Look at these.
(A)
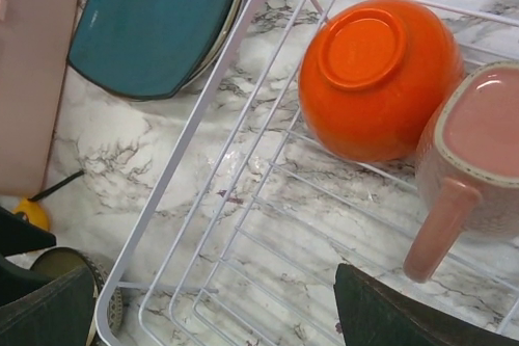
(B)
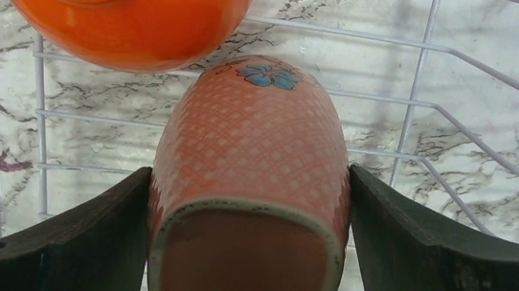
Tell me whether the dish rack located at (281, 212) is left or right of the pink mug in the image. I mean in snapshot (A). left
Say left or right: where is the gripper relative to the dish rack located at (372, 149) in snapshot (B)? left
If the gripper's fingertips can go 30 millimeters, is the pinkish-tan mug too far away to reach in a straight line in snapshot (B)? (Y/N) Y
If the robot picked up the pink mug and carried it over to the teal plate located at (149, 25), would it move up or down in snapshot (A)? up
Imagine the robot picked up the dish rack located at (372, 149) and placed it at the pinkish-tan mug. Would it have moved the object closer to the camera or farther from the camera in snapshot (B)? closer
